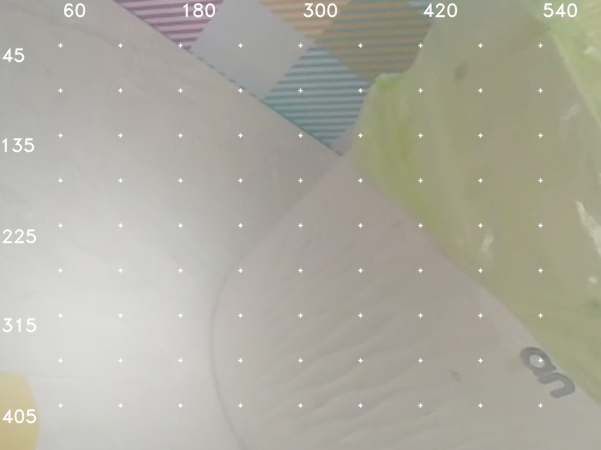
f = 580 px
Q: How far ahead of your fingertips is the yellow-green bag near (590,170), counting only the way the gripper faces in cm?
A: 9.8 cm.
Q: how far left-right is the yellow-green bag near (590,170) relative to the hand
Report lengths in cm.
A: Right 8.6 cm.
